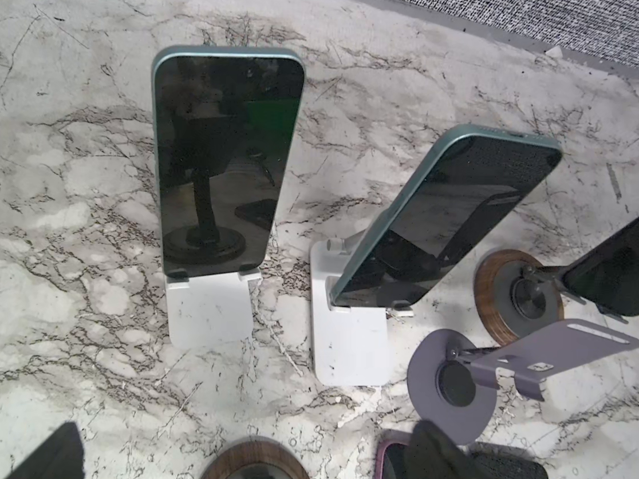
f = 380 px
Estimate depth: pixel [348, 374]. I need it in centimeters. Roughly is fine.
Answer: I'd estimate 33 centimeters.
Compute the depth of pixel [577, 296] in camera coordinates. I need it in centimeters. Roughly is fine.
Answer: I'd say 37 centimeters.
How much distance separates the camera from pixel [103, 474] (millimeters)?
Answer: 242 millimeters.
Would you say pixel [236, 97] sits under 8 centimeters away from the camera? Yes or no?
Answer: No
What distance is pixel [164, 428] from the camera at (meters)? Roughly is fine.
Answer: Looks like 0.26 meters.
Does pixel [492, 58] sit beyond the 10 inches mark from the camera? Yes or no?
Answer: Yes
